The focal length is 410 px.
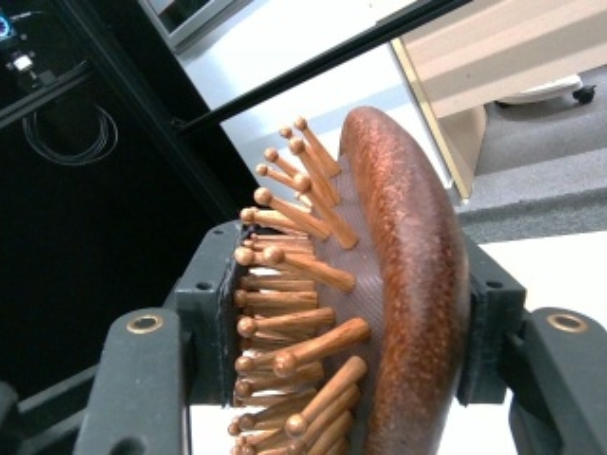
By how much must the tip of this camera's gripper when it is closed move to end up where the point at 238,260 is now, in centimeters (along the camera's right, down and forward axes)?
(-2.2, 0.1, -1.8)

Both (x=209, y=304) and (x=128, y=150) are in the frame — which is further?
(x=128, y=150)

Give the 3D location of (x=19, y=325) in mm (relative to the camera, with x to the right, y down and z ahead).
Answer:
(-799, 275, 1140)

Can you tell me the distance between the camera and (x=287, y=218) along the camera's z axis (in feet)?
0.329

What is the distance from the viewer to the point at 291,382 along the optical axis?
0.299 ft

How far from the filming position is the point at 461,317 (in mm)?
70

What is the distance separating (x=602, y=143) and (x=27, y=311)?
5.909 ft

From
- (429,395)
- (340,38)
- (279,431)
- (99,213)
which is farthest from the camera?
(99,213)

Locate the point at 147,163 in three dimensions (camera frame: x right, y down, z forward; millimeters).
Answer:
(-547, -223, 1430)

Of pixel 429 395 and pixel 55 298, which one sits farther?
pixel 55 298

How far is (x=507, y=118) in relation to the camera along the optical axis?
5.581 ft

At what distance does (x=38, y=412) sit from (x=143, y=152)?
1.480m

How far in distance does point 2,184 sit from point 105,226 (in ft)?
0.987

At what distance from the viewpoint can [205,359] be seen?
8.2cm

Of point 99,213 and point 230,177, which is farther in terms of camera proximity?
point 230,177

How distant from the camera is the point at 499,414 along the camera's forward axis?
0.236 meters

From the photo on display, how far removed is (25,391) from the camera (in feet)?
3.705

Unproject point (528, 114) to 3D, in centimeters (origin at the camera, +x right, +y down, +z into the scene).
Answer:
(89.3, -44.9, 164.1)

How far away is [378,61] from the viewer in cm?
124.2

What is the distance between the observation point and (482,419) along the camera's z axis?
0.239 m

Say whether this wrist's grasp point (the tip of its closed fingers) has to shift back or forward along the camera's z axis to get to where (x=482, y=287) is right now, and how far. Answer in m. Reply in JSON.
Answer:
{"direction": "back", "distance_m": 0.029}

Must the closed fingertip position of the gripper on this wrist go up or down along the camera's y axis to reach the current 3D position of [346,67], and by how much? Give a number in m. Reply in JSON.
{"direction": "up", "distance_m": 0.509}

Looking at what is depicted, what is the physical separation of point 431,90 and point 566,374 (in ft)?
4.359

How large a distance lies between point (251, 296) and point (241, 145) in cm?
164.8

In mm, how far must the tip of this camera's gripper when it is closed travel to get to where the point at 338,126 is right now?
1380

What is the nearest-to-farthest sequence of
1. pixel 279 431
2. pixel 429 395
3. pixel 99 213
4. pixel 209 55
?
pixel 429 395, pixel 279 431, pixel 99 213, pixel 209 55

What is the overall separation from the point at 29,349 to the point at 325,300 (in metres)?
1.355
